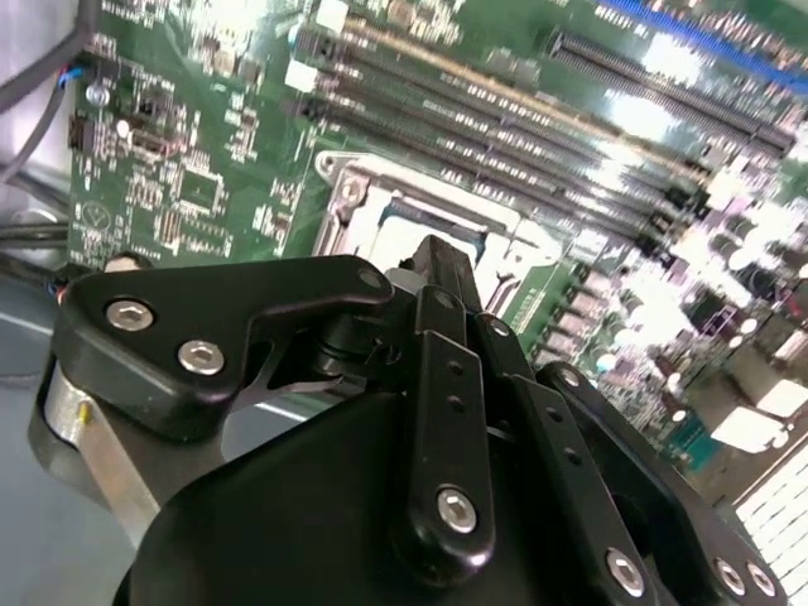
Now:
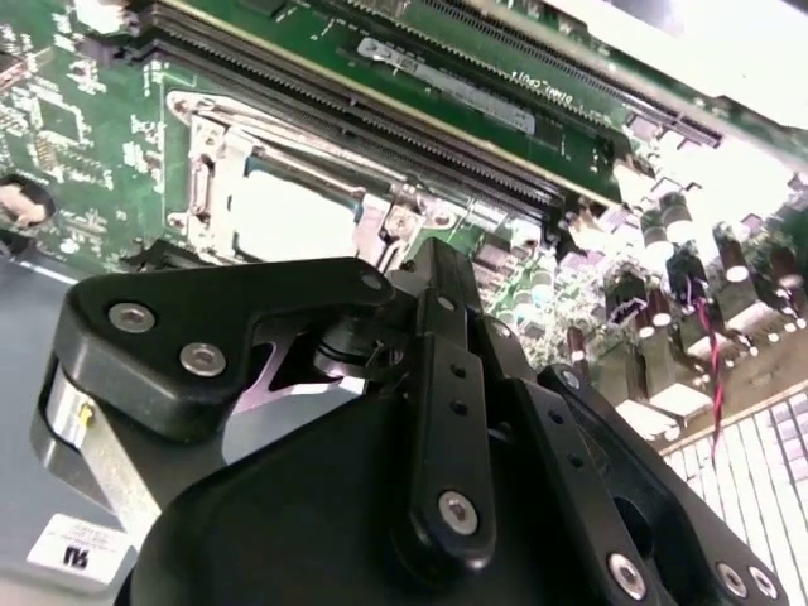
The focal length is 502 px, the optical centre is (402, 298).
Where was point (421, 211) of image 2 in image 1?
[533, 247]
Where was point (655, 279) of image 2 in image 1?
[731, 294]
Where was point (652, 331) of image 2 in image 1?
[740, 340]
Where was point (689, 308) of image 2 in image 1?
[778, 304]
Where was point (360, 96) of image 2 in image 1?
[496, 143]
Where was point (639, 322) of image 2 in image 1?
[726, 334]
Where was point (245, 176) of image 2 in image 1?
[380, 223]
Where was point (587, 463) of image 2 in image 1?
on the gripper
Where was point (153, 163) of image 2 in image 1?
[281, 225]
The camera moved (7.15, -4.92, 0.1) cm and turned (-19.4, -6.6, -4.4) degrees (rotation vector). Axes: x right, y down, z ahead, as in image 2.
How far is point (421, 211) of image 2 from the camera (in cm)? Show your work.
In image 1: (533, 247)
Lens distortion: small
Without the rotation = (533, 247) rotated by (19.4, 6.6, 4.4) degrees = (625, 70)
Disparity in x = 625 - 421 = 204 px
Pixels from centre = 625 - 402 = 223 px
Depth = (focal length * move right - pixels from centre * move ahead) / disparity = (502 * 7.15 - 223 * 0.1) / 204 = (3589.3 - 22.3) / 204 = 3567 / 204 = 17.5 cm
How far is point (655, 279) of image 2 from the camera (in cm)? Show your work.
In image 1: (731, 294)
Lens distortion: small
Without the rotation = (731, 294) rotated by (19.4, 6.6, 4.4) degrees = (850, 141)
Disparity in x = 850 - 655 = 195 px
Pixels from centre = 850 - 402 = 448 px
Depth = (focal length * move right - pixels from centre * move ahead) / disparity = (502 * 7.15 - 448 * 0.1) / 195 = (3589.3 - 44.8) / 195 = 3544.5 / 195 = 18.2 cm
